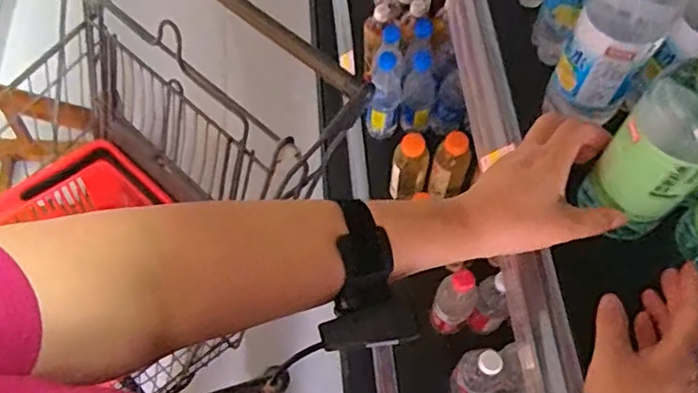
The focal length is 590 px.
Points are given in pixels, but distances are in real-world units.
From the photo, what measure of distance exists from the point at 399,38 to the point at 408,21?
0.150 feet

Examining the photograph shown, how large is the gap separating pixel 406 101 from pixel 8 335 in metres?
0.98

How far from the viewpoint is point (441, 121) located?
1202mm

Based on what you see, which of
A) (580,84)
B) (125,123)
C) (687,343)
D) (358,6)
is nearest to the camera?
(687,343)

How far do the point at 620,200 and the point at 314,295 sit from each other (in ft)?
0.79

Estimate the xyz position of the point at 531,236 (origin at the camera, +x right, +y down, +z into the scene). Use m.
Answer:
(0.132, 0.029, 0.426)

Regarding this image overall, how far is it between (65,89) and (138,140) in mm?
588

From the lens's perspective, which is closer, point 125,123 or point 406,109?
point 125,123

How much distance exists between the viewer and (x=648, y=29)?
0.44 m

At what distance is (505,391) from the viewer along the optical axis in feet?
2.78

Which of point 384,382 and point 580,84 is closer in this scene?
point 580,84

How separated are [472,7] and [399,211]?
1.103 ft

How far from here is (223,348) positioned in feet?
3.44

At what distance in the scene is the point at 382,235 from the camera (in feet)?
1.33

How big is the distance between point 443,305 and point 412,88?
45.5cm

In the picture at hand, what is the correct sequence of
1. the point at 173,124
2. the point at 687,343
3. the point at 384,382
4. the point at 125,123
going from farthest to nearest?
1. the point at 384,382
2. the point at 125,123
3. the point at 173,124
4. the point at 687,343

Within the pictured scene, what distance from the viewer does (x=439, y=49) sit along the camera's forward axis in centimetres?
115.2

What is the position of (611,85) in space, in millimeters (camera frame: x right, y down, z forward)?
(211, -89, 474)

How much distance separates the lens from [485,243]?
42.7 cm

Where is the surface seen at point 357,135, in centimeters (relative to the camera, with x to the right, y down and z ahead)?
(1.8, -12.5, 120.7)

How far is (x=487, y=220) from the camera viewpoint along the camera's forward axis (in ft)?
1.38

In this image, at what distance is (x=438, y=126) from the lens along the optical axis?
3.958 ft

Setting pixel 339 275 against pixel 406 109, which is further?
pixel 406 109
